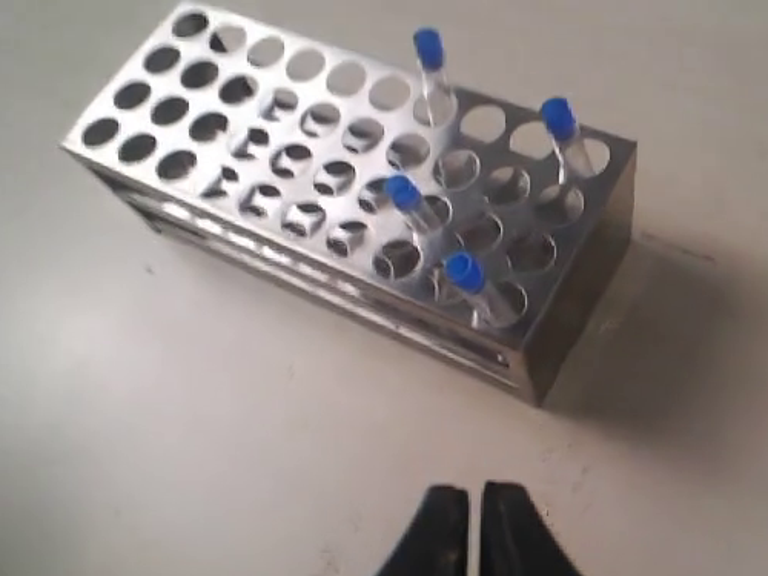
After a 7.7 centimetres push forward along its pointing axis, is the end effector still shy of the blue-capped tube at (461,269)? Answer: yes
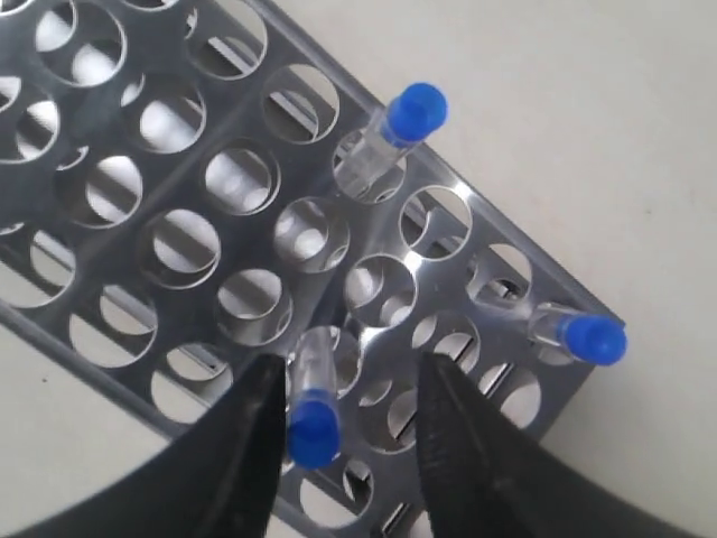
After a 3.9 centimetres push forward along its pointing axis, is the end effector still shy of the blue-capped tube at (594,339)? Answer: no
